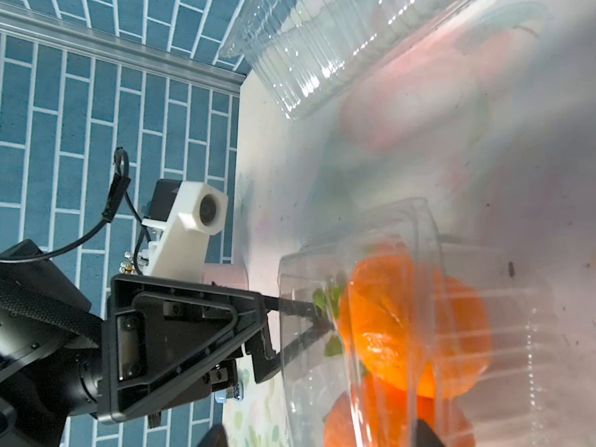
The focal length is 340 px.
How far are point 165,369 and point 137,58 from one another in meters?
0.636

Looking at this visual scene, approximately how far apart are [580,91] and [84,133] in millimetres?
693

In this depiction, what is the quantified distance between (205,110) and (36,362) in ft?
1.893

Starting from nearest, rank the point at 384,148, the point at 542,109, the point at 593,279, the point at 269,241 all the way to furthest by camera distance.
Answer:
the point at 593,279 < the point at 542,109 < the point at 384,148 < the point at 269,241

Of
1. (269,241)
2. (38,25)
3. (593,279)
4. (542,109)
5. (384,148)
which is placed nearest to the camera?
(593,279)

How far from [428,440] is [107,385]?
0.465 ft

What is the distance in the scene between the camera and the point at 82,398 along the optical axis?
8.99 inches

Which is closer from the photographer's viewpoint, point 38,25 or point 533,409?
point 533,409

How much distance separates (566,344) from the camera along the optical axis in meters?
0.139

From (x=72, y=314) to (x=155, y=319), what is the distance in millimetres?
83

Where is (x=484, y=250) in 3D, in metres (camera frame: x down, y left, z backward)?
(0.014, -0.101, -0.178)

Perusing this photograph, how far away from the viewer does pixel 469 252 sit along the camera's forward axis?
186mm

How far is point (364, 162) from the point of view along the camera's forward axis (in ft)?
0.931

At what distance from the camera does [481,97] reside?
0.189m

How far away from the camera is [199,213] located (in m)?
0.233

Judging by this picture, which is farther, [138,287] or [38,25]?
[38,25]

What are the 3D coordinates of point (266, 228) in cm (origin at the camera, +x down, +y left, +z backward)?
(0.9, 4.4, -47.8)

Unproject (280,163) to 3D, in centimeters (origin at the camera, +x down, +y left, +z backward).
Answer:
(-7.2, 2.2, -44.9)

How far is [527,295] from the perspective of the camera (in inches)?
6.14

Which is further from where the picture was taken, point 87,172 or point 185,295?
point 87,172

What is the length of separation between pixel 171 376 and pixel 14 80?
2.110ft

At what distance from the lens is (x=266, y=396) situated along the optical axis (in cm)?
42.9

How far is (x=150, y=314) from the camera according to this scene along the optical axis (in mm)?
165
